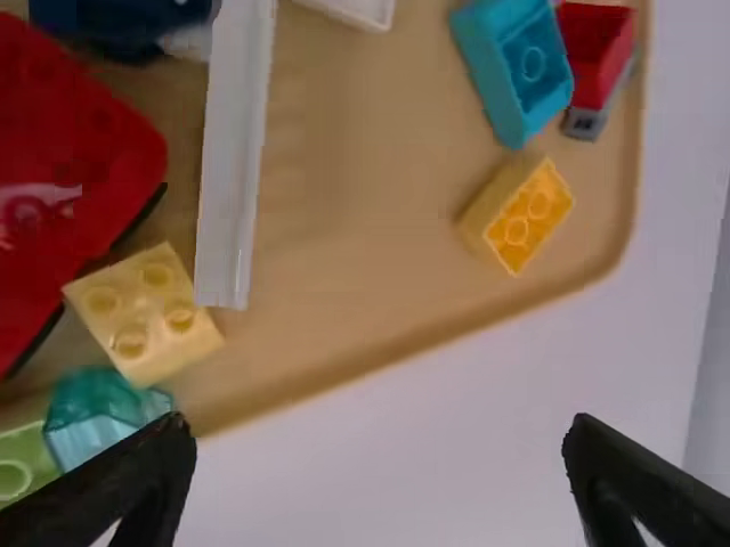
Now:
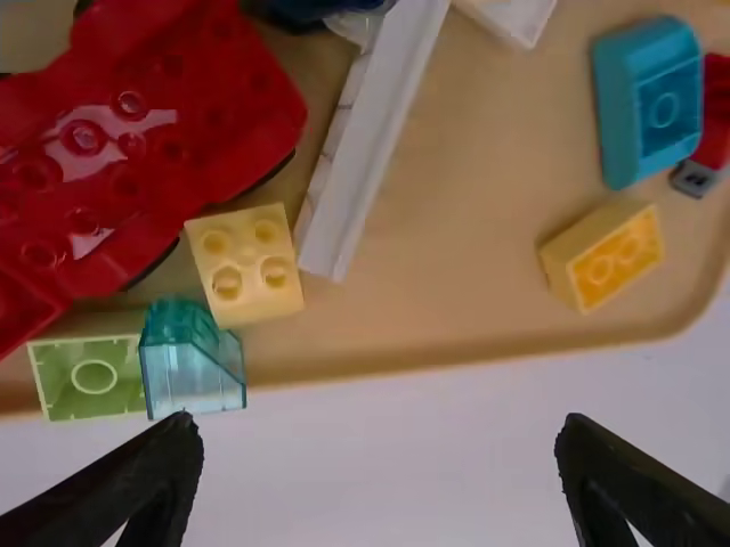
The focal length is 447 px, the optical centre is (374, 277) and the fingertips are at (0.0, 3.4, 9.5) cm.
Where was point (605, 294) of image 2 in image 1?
[529, 253]
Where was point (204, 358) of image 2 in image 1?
[124, 425]
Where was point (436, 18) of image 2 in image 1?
[266, 17]
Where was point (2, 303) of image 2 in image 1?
out of view
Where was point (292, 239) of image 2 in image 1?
[191, 276]
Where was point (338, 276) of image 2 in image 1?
[241, 303]
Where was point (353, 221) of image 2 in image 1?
[238, 242]
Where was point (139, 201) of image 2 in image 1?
[3, 277]
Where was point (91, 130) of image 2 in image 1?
out of view
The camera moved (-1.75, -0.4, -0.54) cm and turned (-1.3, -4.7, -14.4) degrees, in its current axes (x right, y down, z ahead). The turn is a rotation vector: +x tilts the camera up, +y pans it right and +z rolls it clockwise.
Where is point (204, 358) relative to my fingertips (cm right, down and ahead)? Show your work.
Same point in image 1: (124, 425)
Lens distortion: small
With the camera's turn undone = (124, 425) rotated by (1.3, 4.7, 14.4) degrees = (145, 349)
Parallax in x = 145 - 204 = -59 px
Pixels from centre = 145 - 374 = -229 px
Depth = (focal length * move right - pixels from centre * move ahead) / parallax = (447 * (-1.75) - (-229) * (-0.54)) / (-59) = (-782.25 - 123.66) / (-59) = -905.91 / (-59) = 15.4 cm
Right of the camera = (x - centre x) * depth / focal length = (204 - 374) * 15.4 / 447 = -5.9 cm
Down from the camera = (y - centre y) * depth / focal length = (358 - 277) * 15.4 / 447 = 2.8 cm
Offset = (right, down, depth) - fingertips = (-5.9, 2.8, 15.4) - (0.0, 3.4, 9.5) = (-5.9, -0.6, 5.9) cm
Is that point where the fingertips would close? no
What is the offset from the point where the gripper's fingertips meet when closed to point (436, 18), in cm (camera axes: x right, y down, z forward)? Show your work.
Same point in image 1: (266, 17)
Lens distortion: small
With the camera's turn undone = (266, 17) rotated by (1.3, 4.7, 14.4) degrees = (372, -8)
Parallax in x = 372 - 436 = -64 px
Pixels from centre = 372 - 374 = -2 px
Depth = (focal length * move right - pixels from centre * move ahead) / parallax = (447 * (-1.75) - (-2) * (-0.54)) / (-64) = (-782.25 - 1.08) / (-64) = -783.33 / (-64) = 12.2 cm
Right of the camera = (x - centre x) * depth / focal length = (436 - 374) * 12.2 / 447 = 1.7 cm
Down from the camera = (y - centre y) * depth / focal length = (18 - 277) * 12.2 / 447 = -7.1 cm
Offset = (right, down, depth) - fingertips = (1.7, -7.1, 12.2) - (0.0, 3.4, 9.5) = (1.7, -10.5, 2.7) cm
Is that point where the fingertips would close? no
